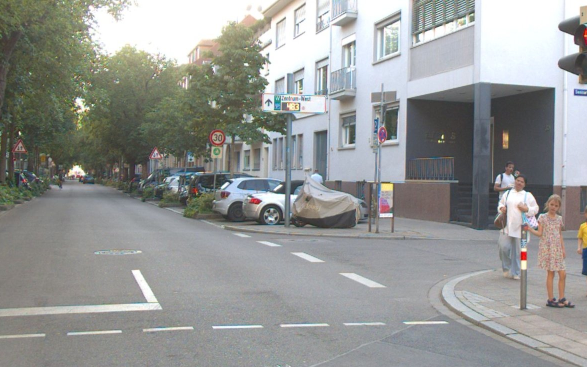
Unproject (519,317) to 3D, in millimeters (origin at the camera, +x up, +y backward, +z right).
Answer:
(-1406, -8758, 2495)

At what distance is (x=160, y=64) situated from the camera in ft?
207

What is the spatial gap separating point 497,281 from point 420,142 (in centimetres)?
1703

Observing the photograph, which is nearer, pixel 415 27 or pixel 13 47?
pixel 415 27

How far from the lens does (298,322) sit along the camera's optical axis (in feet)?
27.6

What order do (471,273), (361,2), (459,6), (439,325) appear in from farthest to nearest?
(361,2), (459,6), (471,273), (439,325)

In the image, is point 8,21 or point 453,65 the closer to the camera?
point 453,65

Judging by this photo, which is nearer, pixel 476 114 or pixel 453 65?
pixel 476 114

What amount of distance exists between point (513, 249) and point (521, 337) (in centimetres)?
418

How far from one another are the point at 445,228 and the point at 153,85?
42573 millimetres

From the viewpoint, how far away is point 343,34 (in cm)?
3494

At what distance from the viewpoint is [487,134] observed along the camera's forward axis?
1108 inches

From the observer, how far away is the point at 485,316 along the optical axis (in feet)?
28.9

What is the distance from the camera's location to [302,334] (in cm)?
781

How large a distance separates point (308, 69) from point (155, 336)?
3375 cm

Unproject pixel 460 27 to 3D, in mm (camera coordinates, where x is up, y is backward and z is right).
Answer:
(4562, -24471, 5144)

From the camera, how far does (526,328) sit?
8236 mm

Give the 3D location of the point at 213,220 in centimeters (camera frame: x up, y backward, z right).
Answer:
(-120, -2754, -270)

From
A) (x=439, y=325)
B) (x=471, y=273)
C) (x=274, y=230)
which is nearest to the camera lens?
(x=439, y=325)

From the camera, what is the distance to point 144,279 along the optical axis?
1142 centimetres

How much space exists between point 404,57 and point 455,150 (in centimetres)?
366

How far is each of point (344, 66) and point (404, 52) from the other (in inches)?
274

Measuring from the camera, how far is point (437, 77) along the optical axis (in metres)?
25.7
